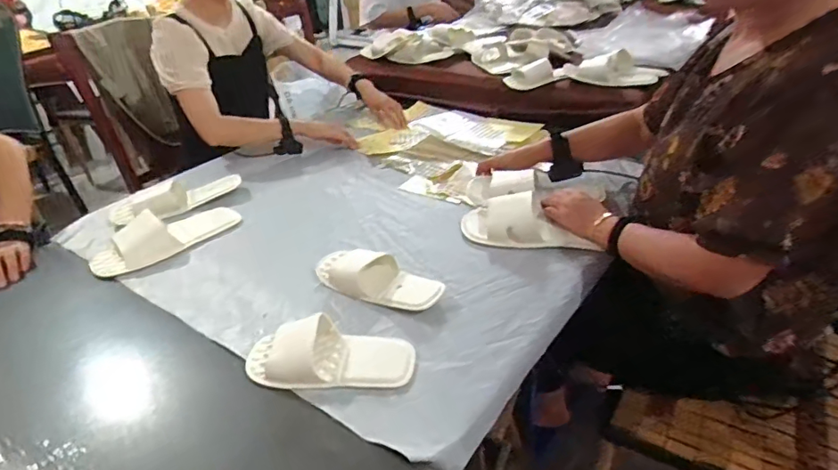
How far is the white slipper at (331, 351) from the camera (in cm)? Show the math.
Edge pixels: (245, 359), (417, 357)
Actual size across the line of sight ≈ 23.5 cm
Size in pixels = √((417 − 245)² + (359 − 357)²) = 172 px
Focal length ≈ 500 px
Depth = focal length × actual size ÷ size in pixels = 500 × 23.5 ÷ 172 = 68.3 cm
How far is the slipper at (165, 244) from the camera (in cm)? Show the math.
Edge pixels: (92, 273), (229, 208)
Actual size across the line of sight ≈ 28.9 cm
Size in pixels = √((229 − 92)² + (273 − 208)²) = 152 px
Depth = focal length × actual size ÷ size in pixels = 500 × 28.9 ÷ 152 = 95.1 cm
